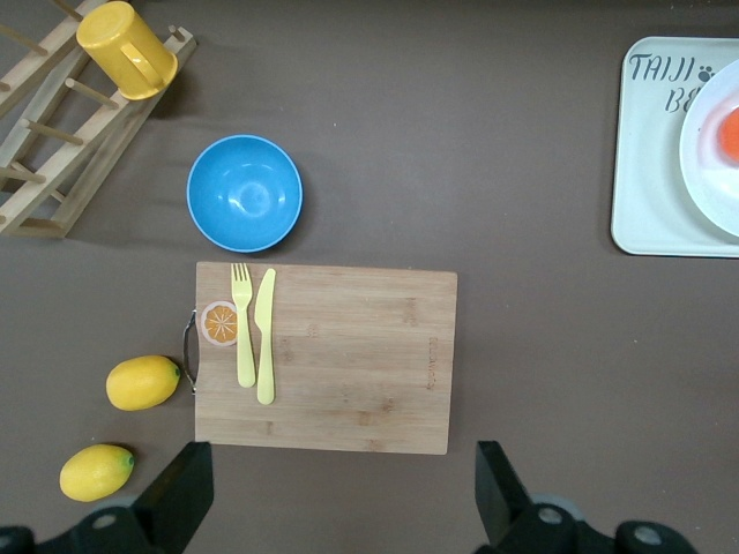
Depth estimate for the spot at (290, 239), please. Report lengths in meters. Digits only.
0.571

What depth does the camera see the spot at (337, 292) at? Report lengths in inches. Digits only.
22.2

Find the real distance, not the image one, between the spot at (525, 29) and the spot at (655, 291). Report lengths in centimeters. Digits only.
37.0

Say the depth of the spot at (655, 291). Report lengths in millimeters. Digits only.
572

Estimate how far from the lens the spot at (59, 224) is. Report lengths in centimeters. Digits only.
55.0

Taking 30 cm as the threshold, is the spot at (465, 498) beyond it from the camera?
yes

